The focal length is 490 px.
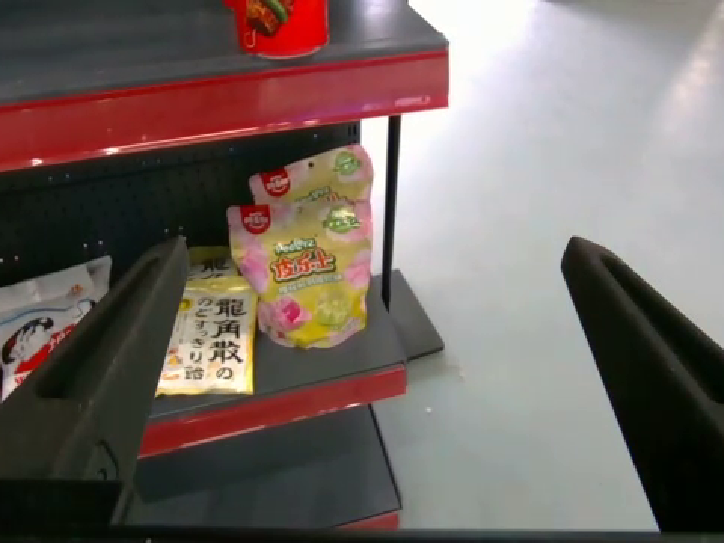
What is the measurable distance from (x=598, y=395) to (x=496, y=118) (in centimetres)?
121.8

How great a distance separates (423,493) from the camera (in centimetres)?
105.7

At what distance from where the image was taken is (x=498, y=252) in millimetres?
1575

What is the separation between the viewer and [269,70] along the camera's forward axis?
1.087 feet

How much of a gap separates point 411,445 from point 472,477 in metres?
0.14

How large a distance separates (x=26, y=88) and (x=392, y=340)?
1.690ft

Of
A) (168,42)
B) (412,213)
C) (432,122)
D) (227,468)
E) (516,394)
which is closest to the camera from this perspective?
(168,42)

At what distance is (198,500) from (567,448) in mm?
813

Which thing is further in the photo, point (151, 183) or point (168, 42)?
point (151, 183)

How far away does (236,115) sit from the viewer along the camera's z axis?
33.4cm

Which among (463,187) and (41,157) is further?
(463,187)

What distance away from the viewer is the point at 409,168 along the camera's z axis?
1.82 metres

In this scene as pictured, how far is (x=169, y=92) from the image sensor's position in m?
0.32

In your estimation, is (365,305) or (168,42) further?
(365,305)

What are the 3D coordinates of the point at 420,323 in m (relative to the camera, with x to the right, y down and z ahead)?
(0.153, 0.139, 1.330)

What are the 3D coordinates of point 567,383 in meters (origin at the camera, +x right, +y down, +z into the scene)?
(0.513, 0.282, 1.270)

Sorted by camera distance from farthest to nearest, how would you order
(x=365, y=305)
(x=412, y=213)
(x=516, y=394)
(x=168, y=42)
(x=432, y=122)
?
(x=432, y=122), (x=412, y=213), (x=516, y=394), (x=365, y=305), (x=168, y=42)

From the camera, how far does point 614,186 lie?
1.83 metres

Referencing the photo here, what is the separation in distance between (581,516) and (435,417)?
1.158 ft

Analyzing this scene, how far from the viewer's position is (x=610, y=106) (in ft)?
7.09

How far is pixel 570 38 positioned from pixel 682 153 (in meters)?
0.92

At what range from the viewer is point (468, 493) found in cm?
106.6

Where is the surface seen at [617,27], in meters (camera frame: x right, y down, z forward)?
(1.326, -1.269, 2.652)
